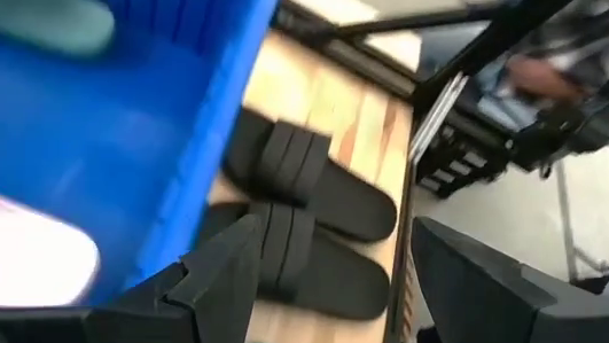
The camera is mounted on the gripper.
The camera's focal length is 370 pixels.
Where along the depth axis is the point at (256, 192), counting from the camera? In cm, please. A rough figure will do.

About 45 cm

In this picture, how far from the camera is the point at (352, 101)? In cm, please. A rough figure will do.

About 60 cm

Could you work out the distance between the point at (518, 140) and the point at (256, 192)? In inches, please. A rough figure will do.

About 21 in

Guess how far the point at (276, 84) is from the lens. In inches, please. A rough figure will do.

About 22 in

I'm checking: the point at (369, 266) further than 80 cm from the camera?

No

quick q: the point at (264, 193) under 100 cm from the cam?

Yes

